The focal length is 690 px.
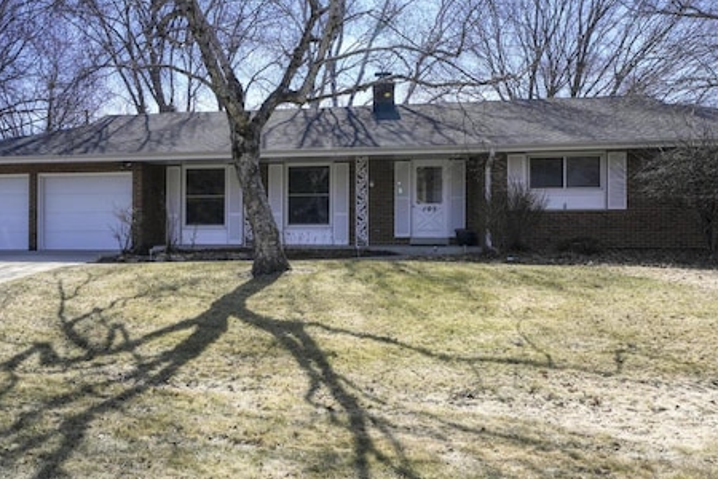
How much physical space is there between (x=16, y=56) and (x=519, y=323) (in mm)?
28682

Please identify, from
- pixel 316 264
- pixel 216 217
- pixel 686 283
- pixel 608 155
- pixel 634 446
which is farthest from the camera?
pixel 216 217

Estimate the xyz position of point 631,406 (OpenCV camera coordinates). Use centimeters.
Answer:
(217, 133, 534)

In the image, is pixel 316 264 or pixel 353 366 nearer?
pixel 353 366

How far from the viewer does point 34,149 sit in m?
17.9

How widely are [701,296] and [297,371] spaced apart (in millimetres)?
5666

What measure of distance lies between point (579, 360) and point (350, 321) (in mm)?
2768

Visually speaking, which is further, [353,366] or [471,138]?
[471,138]

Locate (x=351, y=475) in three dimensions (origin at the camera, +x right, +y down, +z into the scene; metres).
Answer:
(-0.04, 1.39, 4.07)

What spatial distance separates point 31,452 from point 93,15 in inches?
350

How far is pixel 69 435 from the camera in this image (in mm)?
4852

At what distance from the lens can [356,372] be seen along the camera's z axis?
20.9 ft

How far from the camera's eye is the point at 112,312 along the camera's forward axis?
8.76 m

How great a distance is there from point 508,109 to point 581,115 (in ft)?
6.93

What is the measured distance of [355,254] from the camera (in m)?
15.1

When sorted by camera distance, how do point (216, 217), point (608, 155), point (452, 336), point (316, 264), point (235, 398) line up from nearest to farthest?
point (235, 398), point (452, 336), point (316, 264), point (608, 155), point (216, 217)

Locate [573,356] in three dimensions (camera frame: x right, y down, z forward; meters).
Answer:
(2.13, 1.16, 6.68)

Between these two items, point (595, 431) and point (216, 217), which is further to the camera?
point (216, 217)

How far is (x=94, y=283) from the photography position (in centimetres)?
1057

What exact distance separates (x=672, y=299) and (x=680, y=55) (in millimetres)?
5872

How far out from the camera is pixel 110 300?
9.33 metres

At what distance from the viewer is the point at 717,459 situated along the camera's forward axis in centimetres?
418

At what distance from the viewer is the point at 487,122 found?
17.0m
